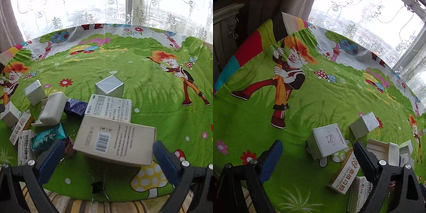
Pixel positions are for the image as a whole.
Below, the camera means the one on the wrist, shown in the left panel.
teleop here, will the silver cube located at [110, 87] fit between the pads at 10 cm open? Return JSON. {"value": true}
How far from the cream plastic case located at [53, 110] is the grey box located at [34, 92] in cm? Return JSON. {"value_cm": 9.7}
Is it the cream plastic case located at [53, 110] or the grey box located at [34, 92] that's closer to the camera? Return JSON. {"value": "cream plastic case"}
